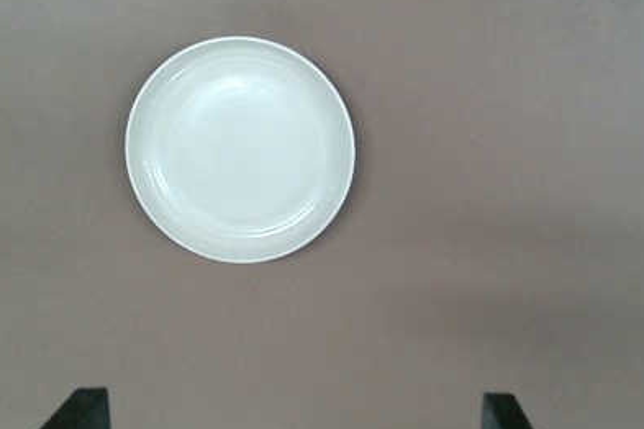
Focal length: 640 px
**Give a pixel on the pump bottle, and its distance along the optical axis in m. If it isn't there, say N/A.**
N/A

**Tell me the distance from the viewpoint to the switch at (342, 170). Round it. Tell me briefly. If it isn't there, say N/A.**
N/A

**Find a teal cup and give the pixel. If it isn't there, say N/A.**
N/A

